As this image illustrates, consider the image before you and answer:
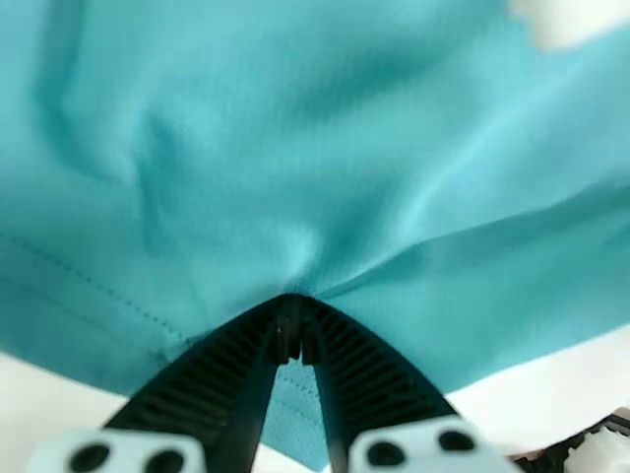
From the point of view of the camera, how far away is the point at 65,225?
0.10m

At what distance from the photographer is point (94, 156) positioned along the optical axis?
0.10m

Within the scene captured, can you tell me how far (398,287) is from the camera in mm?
134

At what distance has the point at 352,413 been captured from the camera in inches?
3.38

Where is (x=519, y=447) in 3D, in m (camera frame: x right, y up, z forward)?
(0.092, -0.095, 0.200)

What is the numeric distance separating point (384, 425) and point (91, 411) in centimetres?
8.6

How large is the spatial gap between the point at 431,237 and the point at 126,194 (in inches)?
3.20

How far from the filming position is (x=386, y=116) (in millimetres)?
105

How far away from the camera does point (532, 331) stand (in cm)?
15.1

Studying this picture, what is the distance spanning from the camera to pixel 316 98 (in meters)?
0.10

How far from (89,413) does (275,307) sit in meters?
0.06

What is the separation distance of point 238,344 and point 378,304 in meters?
0.05

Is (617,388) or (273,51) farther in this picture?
(617,388)

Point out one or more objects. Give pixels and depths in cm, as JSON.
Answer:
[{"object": "teal shirt", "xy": [295, 148], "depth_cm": 10.4}]

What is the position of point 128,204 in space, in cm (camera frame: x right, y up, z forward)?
(-4.3, 0.7, 10.4)

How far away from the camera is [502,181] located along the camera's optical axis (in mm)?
121

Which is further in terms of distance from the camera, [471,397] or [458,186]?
[471,397]

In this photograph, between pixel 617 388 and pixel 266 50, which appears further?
pixel 617 388
